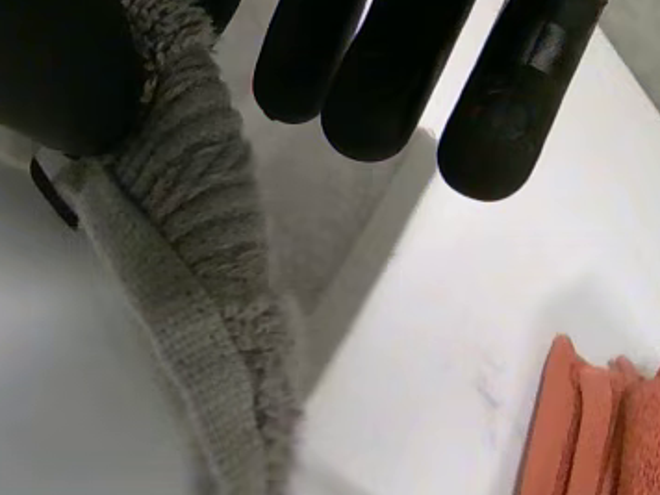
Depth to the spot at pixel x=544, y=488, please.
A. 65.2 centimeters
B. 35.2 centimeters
B
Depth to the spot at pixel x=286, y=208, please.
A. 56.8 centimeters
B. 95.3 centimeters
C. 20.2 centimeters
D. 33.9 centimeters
D
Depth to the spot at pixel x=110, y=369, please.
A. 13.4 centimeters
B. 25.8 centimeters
B
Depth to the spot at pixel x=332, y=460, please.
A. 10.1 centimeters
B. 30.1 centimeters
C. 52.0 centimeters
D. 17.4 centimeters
B
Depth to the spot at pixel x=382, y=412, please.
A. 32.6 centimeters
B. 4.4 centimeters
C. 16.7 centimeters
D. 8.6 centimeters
A
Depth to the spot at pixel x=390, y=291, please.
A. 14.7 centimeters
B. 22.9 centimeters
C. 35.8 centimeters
C
